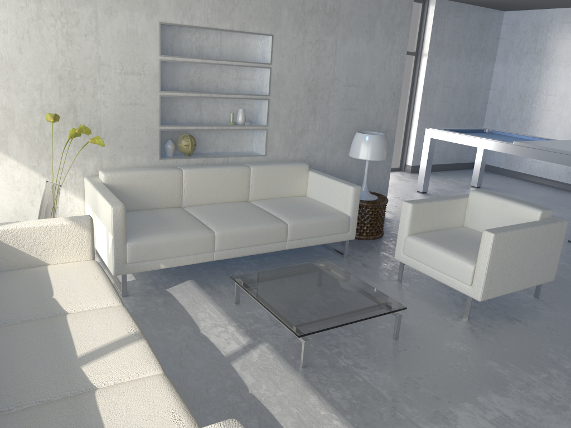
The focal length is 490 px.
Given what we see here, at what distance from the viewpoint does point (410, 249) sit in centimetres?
342

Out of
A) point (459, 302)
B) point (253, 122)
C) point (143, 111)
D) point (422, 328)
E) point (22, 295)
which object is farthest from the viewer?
point (253, 122)

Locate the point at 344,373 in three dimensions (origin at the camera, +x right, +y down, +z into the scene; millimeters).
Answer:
(295, 793, 2454)

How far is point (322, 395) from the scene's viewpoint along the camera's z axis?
2.28 meters

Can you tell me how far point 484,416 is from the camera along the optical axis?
222cm

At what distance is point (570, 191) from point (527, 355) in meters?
5.27

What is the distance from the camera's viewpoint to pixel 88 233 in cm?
262

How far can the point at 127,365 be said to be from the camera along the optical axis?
5.80ft

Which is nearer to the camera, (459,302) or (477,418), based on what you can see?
(477,418)

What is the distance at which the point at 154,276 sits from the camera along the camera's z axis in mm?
3384

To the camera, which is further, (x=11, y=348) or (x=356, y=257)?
(x=356, y=257)

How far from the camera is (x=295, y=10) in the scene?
13.2 feet

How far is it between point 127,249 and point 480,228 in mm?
2472

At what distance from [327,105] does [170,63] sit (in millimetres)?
1424

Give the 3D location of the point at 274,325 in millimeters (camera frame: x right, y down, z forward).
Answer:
(-66, 644, 2862)

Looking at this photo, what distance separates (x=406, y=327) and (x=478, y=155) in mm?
4574

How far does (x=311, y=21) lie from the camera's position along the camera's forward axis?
4.13 m

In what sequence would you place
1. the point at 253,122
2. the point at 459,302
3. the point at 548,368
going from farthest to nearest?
the point at 253,122 > the point at 459,302 > the point at 548,368

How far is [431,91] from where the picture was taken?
7360 mm

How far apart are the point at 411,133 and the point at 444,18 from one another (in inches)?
65.9

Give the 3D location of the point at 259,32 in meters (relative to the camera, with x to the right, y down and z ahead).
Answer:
(-0.21, -1.44, 3.91)

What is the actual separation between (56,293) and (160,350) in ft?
1.97

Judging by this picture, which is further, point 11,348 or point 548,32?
point 548,32
